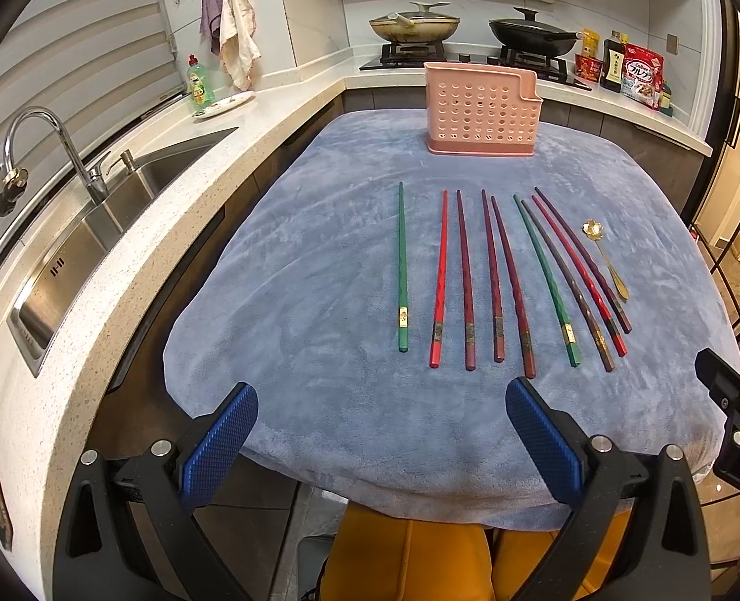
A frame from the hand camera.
The camera depth at the desk at x=298, y=277 is 12 inches.
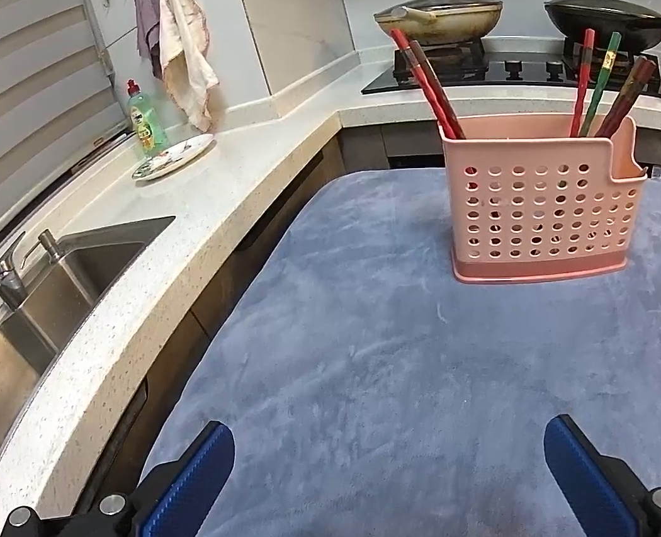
The camera depth at the spot at pixel x=571, y=85 is 25 inches.
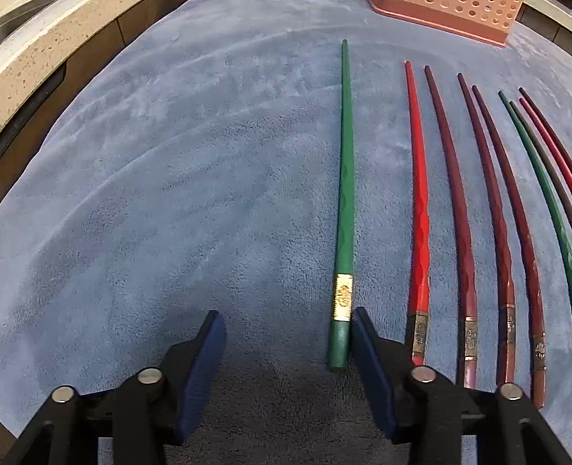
The camera depth at the spot at pixel x=416, y=99 is 8 inches.
